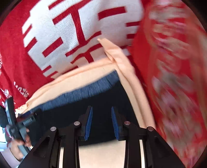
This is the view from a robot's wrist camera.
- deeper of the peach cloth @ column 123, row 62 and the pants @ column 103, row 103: the peach cloth
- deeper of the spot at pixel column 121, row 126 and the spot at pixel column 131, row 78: the spot at pixel column 131, row 78
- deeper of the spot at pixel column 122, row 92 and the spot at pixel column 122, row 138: the spot at pixel column 122, row 92
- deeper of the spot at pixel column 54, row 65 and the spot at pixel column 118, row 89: the spot at pixel column 54, row 65
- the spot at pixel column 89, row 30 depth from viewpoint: 0.15 metres
